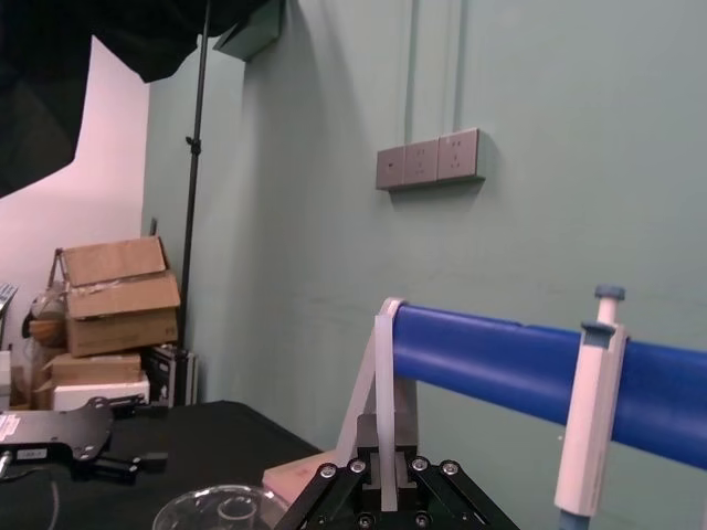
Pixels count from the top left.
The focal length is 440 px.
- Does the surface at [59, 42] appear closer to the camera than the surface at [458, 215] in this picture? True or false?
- false
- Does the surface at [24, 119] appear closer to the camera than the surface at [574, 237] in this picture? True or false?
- false
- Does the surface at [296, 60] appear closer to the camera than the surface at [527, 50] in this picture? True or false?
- false
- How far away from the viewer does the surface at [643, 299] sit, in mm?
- It's 613 mm away.
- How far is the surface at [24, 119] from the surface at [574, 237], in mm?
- Straight line: 1343 mm.
